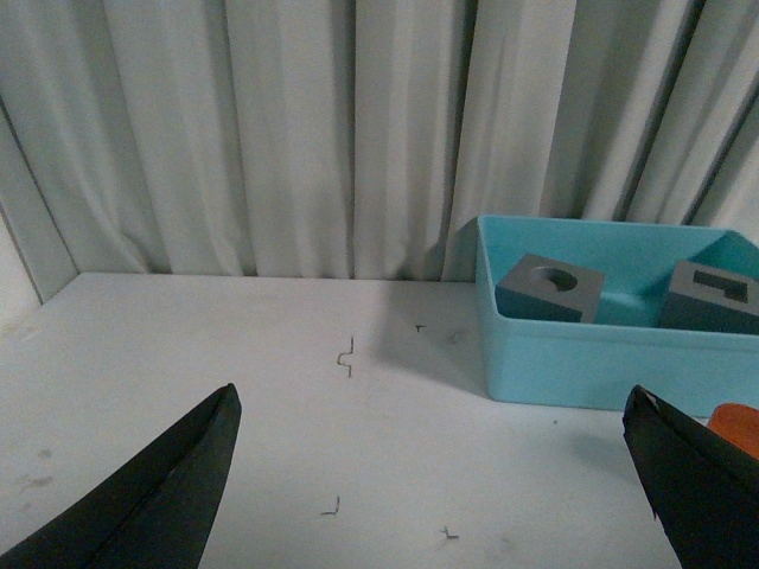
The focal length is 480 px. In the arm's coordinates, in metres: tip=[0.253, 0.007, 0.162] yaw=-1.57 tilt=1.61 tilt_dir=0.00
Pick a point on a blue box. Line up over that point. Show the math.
Blue box: at (567, 364)
Spot straight below the gripper: below the picture
Gap right in the picture ≈ 0.168 m
Gap up in the picture ≈ 0.264 m
Picture right, in the arm's axes = (cos(yaw), sin(yaw)) = (cos(-1.57), sin(-1.57)) = (0.001, -1.000)
Picture up, in the arm's axes = (-sin(yaw), cos(yaw)) = (1.000, 0.001)
Move = gap right × picture right + gap up × picture up = 0.168 × (0.001, -1.000) + 0.264 × (1.000, 0.001) = (0.264, -0.168) m
Target = tip + move = (0.253, 0.007) + (0.264, -0.168) = (0.517, -0.161) m
Distance to move = √(0.264² + (-0.168)²) = 0.313 m
Lined up before the move (within 0.02 m)? 0.313 ≥ 0.02, so no
